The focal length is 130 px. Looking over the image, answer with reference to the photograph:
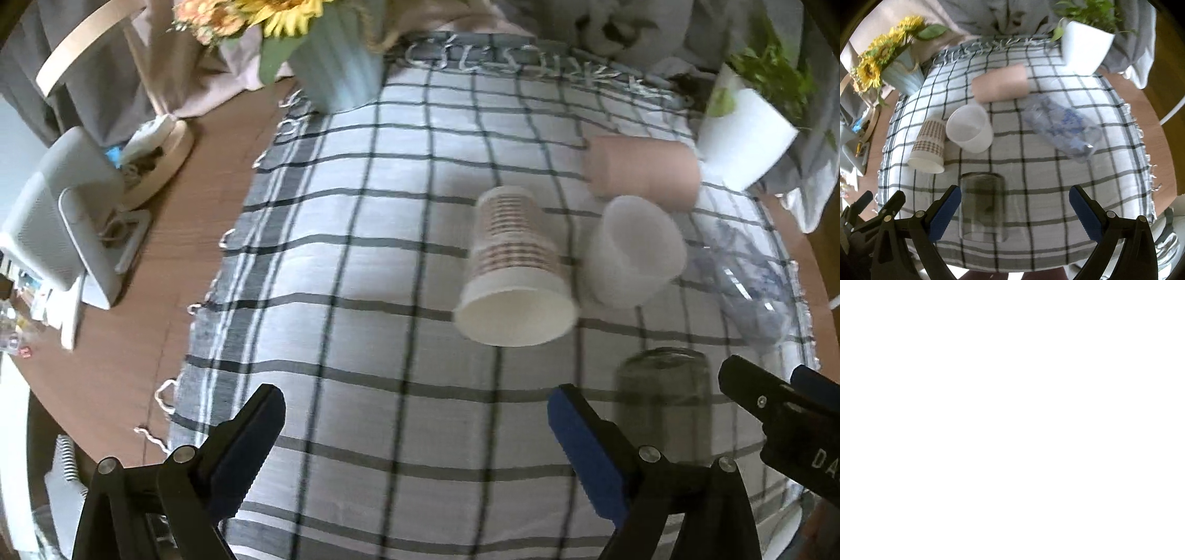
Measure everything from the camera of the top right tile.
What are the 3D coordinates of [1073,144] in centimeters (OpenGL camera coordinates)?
(7.9, 0.5, -16.6)

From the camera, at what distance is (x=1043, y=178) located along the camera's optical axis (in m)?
0.21

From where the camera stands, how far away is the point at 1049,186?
20.1cm

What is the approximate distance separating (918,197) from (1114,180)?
1.276 ft

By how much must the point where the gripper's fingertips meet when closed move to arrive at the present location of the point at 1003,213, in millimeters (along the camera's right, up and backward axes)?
(-18, -68, -62)

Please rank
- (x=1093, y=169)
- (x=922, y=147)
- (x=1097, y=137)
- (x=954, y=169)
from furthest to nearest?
(x=954, y=169), (x=1093, y=169), (x=922, y=147), (x=1097, y=137)

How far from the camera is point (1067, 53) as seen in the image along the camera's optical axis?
27.1 centimetres

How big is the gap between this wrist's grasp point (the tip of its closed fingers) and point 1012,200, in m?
0.08

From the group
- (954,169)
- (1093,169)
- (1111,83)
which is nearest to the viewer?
(1093,169)

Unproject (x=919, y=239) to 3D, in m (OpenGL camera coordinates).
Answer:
(-0.048, -0.047, -0.042)

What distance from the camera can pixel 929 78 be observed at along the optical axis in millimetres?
348

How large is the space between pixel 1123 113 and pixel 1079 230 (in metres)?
0.28

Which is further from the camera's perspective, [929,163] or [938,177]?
[938,177]

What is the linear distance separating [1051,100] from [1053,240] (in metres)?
0.22

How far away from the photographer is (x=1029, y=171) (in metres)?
0.21

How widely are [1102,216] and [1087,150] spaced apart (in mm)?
114

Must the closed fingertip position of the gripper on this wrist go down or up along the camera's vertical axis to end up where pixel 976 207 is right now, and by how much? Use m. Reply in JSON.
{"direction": "down", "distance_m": 0.062}

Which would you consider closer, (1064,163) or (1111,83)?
(1064,163)

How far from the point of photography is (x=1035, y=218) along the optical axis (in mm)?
185

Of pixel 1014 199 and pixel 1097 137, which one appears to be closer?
pixel 1097 137

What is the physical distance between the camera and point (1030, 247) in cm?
16.6

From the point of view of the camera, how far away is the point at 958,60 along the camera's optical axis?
36.7cm

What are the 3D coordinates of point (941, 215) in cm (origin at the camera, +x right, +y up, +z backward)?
(-4.9, -4.6, -7.1)

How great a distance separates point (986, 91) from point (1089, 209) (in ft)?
0.79

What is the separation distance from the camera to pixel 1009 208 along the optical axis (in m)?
0.19

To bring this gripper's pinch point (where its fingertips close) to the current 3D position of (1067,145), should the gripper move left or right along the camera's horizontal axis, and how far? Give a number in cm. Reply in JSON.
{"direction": "right", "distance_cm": 7.3}

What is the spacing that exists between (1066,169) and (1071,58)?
0.956ft
